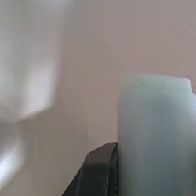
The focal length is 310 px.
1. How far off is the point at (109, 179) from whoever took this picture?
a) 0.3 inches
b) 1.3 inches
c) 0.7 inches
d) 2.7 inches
d
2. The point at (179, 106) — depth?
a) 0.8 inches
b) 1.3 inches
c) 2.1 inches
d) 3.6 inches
d
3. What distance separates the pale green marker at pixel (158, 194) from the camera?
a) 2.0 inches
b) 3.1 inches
b
